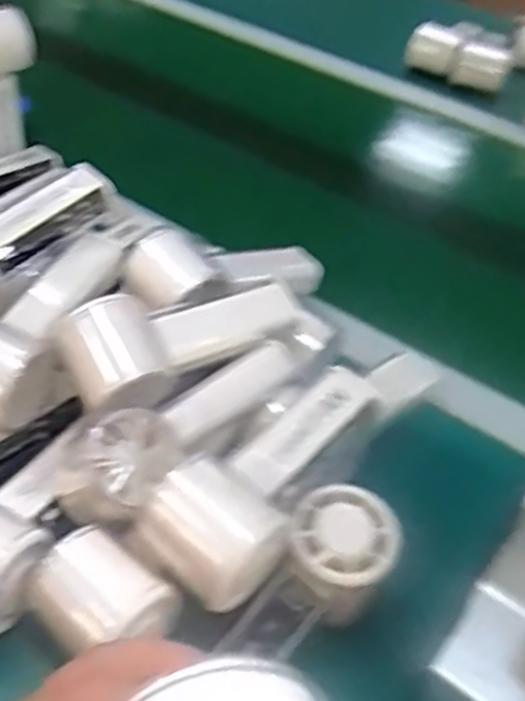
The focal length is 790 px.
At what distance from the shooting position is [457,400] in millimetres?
592

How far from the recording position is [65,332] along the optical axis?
1.490 feet

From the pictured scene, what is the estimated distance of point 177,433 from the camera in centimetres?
44.3

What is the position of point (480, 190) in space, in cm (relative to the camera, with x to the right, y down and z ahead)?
(28.3, -20.9, 102.3)

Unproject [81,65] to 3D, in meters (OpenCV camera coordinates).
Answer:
(-0.218, -0.343, 0.914)

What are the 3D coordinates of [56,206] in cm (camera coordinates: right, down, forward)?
(-13.5, -9.4, 50.4)

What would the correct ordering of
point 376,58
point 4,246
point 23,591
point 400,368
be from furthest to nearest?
point 376,58, point 400,368, point 4,246, point 23,591

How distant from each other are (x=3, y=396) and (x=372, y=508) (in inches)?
8.44

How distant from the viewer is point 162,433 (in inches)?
17.07

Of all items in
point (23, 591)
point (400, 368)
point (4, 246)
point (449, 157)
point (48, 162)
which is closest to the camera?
point (23, 591)

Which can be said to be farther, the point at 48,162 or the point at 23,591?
the point at 48,162

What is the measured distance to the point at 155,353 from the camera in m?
0.48

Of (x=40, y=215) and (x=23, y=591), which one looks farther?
(x=40, y=215)

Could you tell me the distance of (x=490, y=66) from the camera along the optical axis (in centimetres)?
97.7

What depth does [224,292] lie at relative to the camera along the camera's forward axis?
0.51 metres

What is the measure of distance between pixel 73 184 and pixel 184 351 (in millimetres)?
140

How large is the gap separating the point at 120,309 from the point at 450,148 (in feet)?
2.42

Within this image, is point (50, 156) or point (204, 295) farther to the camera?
point (50, 156)

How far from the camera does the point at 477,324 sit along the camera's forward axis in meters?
1.12

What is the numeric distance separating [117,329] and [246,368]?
0.08 m

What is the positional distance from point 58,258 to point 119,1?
2.907 feet

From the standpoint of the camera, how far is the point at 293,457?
43.0cm

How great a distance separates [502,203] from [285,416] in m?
0.68
